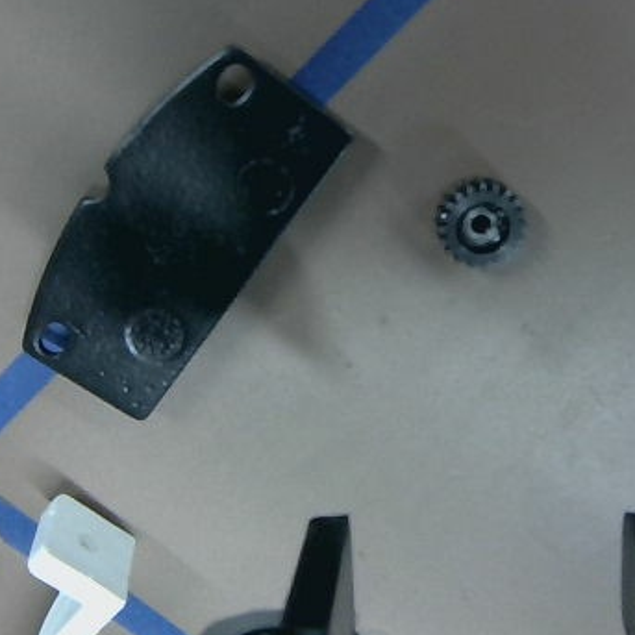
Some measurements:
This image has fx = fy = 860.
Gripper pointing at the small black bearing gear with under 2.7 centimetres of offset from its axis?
nope
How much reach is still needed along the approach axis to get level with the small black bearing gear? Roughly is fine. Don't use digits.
six centimetres
